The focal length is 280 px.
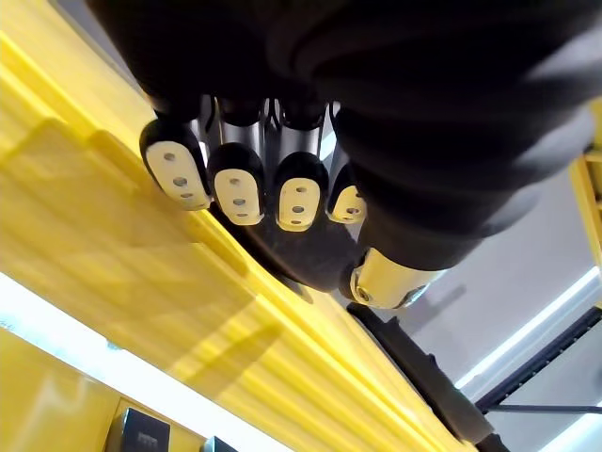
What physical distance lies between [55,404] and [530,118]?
0.159 metres

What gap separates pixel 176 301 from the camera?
9.1cm

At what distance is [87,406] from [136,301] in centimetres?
5.8

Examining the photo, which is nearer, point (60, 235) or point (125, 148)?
point (125, 148)

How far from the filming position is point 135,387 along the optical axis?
11.6 centimetres

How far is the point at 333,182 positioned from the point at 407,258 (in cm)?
4.5

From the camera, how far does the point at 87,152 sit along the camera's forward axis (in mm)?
77

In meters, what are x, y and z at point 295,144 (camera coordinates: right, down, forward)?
(-0.004, -0.035, 0.110)

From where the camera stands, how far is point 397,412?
0.183 metres

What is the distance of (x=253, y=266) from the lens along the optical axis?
0.338 ft

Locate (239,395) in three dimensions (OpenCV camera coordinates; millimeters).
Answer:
(-24, 57, 101)

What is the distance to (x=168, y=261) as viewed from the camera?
90 mm

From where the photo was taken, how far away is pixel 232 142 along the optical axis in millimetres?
108

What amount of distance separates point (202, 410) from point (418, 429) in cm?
16.3

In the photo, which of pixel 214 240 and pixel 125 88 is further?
pixel 125 88

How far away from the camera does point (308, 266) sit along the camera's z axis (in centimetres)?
15.1

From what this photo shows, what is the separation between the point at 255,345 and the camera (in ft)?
0.330

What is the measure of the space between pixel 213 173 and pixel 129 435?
0.107 metres

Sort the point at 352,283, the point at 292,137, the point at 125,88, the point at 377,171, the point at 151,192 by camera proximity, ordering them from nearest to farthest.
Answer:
1. the point at 377,171
2. the point at 151,192
3. the point at 292,137
4. the point at 352,283
5. the point at 125,88

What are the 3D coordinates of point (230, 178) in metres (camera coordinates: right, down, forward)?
(-0.029, -0.021, 0.106)

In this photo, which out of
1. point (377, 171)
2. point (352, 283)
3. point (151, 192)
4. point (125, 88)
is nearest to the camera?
point (377, 171)

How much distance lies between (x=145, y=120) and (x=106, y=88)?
0.101 ft

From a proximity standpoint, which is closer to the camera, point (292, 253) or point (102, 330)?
point (102, 330)
